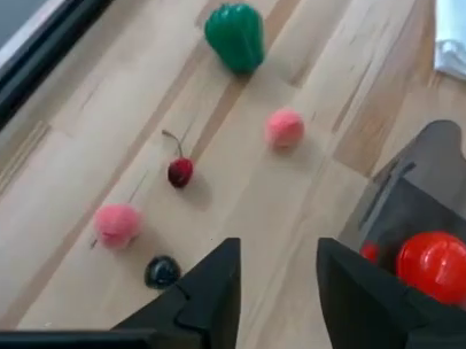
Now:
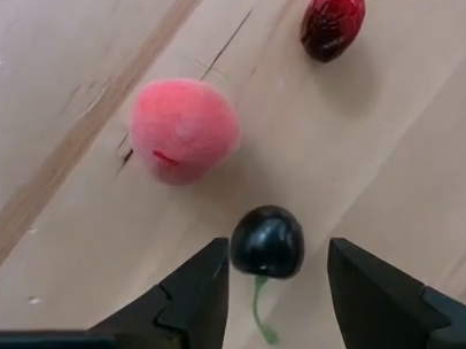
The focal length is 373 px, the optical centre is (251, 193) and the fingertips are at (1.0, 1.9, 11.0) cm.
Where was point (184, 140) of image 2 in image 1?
[115, 226]
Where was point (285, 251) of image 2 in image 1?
[168, 273]
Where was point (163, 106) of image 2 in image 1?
[106, 213]
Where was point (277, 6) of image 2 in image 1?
[158, 168]
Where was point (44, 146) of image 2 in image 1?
[55, 242]
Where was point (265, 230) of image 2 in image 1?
[159, 266]
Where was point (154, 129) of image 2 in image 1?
[102, 223]
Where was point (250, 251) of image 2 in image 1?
[152, 275]
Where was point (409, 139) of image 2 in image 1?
[231, 216]
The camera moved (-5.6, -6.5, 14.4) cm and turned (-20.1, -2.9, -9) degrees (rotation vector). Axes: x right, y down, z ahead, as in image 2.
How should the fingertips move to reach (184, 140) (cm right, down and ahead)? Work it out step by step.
Match in image 1: (115, 226)
Lens distortion: small
Corrected for the turn = (115, 226) rotated by (20.1, 2.9, 9) degrees = (138, 73)
Shift in y = 73 - 140 = -67 px
Pixels from centre = 73 - 193 = -120 px
Depth = (focal length · move down - pixels from centre · move ahead) / shift = (373 · (-6.5) - (-120) · 14.4) / (-67) = (-2424.5 - (-1728)) / (-67) = -696.5 / (-67) = 10.4 cm
Right of the camera = (x - centre x) · depth / focal length = (184 - 251) · 10.4 / 373 = -1.9 cm
Down from the camera = (y - centre y) · depth / focal length = (140 - 193) · 10.4 / 373 = -1.5 cm
Offset = (right, down, depth) - fingertips = (-1.9, -1.5, 10.4) - (1.0, 1.9, 11.0) = (-2.9, -3.4, -0.6) cm
Between the fingers? no
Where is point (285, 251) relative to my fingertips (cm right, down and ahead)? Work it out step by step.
Match in image 1: (168, 273)
Lens distortion: small
Corrected for the turn = (168, 273) rotated by (20.1, 2.9, 9) degrees = (187, 129)
Shift in y = 129 - 251 = -122 px
Pixels from centre = 129 - 193 = -64 px
Depth = (focal length · move down - pixels from centre · move ahead) / shift = (373 · (-6.5) - (-64) · 14.4) / (-122) = (-2424.5 - (-921.6)) / (-122) = -1502.9 / (-122) = 12.3 cm
Right of the camera = (x - centre x) · depth / focal length = (285 - 251) · 12.3 / 373 = 1.1 cm
Down from the camera = (y - centre y) · depth / focal length = (251 - 193) · 12.3 / 373 = 1.9 cm
Offset = (right, down, depth) - fingertips = (1.1, 1.9, 12.3) - (1.0, 1.9, 11.0) = (0.1, 0.0, 1.3) cm
Between the fingers? maybe
